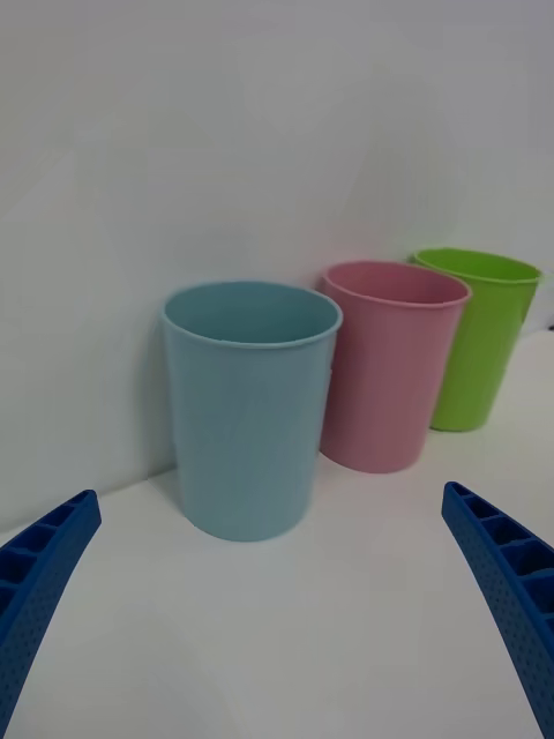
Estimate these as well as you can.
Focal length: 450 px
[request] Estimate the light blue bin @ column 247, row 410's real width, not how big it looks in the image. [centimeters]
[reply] 14 cm
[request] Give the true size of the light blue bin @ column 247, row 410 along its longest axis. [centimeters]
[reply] 27 cm
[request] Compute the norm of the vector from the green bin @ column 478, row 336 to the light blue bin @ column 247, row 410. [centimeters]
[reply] 34 cm
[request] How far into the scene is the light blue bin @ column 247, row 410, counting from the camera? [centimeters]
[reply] 38 cm
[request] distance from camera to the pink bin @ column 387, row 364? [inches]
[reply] 19 in
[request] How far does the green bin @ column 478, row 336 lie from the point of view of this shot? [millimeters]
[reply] 567 mm
